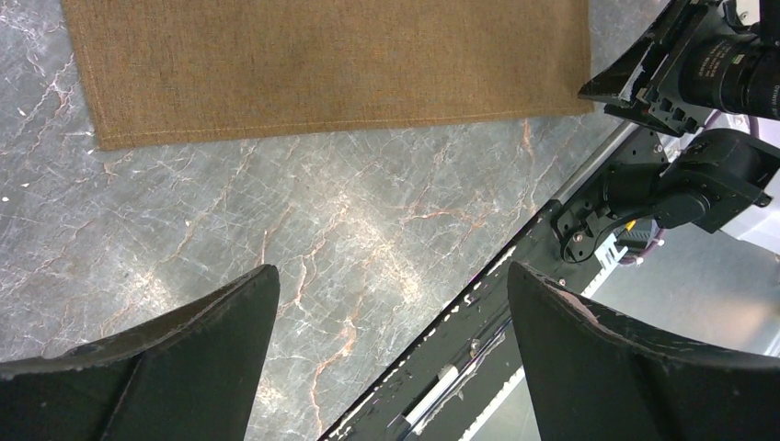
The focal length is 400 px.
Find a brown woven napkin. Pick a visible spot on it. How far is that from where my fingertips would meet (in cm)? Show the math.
Where the fingertips would meet: pixel (391, 271), depth ≈ 14.9 cm
Brown woven napkin: pixel (204, 69), depth ≈ 28.9 cm
Ahead = object depth − fingertip depth = 28.9 − 14.9 = 14.0 cm
Right of the fingertips ≈ -13.9 cm
Down from the fingertips ≈ -13.1 cm
Distance = √(ahead² + right² + down²) = √(14.0² + (-13.9)² + (-13.1)²) = 23.7 cm
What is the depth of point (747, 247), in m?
0.619
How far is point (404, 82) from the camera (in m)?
0.355
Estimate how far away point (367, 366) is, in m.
0.363
